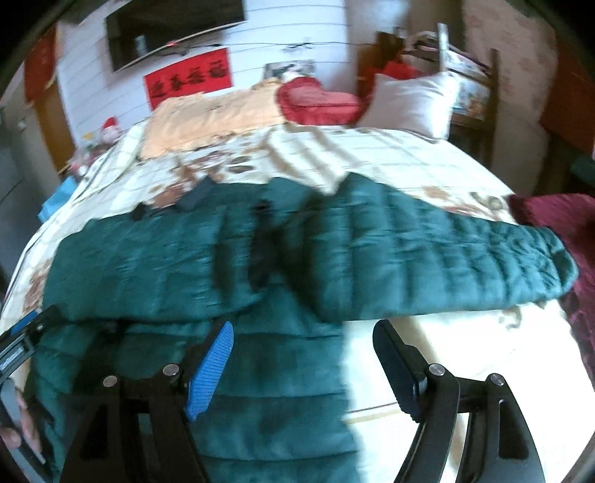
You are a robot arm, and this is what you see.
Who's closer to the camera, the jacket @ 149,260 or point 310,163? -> the jacket @ 149,260
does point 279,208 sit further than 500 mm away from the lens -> no
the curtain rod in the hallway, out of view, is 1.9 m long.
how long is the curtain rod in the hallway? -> the curtain rod in the hallway is 1.9 m long.
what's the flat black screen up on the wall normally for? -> watching tv
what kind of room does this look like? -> it looks like a bedroom, with a big bed filling most of the view.
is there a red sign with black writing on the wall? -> yes, there is
